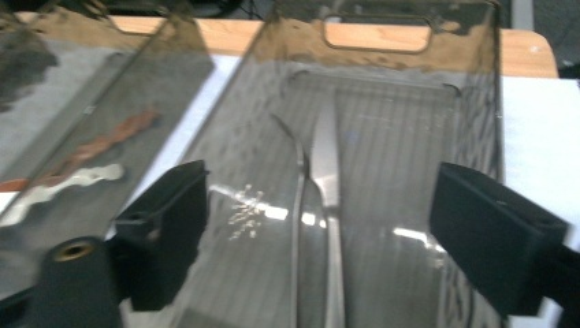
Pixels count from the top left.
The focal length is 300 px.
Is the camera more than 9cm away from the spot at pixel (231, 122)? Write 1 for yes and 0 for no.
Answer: 1
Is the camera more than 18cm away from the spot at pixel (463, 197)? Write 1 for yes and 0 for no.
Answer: 0
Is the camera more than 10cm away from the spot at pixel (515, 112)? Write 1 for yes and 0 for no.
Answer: 1
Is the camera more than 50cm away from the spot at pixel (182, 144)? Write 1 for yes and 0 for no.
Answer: 0
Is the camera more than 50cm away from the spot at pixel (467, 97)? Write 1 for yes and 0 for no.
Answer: 0
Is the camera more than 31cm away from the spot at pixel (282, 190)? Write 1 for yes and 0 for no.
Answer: 0
